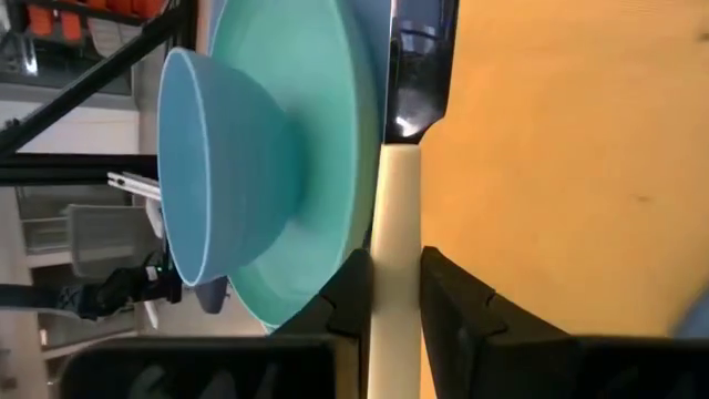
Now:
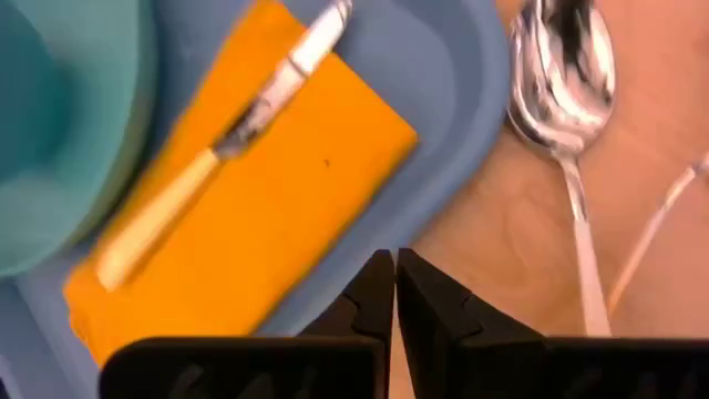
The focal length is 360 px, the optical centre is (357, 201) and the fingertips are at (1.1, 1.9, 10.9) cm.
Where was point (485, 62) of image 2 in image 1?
out of view
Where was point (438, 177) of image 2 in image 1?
out of view
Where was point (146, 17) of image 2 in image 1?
[348, 14]
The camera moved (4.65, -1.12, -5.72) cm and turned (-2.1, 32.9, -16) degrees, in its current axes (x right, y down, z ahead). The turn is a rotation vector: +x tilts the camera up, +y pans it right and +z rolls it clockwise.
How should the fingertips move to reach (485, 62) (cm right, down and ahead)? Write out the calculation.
In image 1: out of view, so can't triangulate
Depth by eye ≈ 15.5 cm
Right of the camera = (x − centre x) × depth ÷ focal length = (485 − 357) × 15.5 ÷ 360 = 5.5 cm
Down from the camera = (y − centre y) × depth ÷ focal length = (62 − 201) × 15.5 ÷ 360 = -6.0 cm
From the fingertips = (right, down, depth) − fingertips = (5.5, -6.0, 15.5) − (1.1, 1.9, 10.9) = (4.4, -7.9, 4.6) cm
Between the fingers? no
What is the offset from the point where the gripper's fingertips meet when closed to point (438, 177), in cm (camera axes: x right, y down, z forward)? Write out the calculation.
In image 1: out of view, so can't triangulate
Depth by eye ≈ 15.6 cm
Right of the camera = (x − centre x) × depth ÷ focal length = (438 − 357) × 15.6 ÷ 360 = 3.5 cm
Down from the camera = (y − centre y) × depth ÷ focal length = (177 − 201) × 15.6 ÷ 360 = -1.0 cm
From the fingertips = (right, down, depth) − fingertips = (3.5, -1.0, 15.6) − (1.1, 1.9, 10.9) = (2.4, -2.9, 4.7) cm
Between the fingers? no
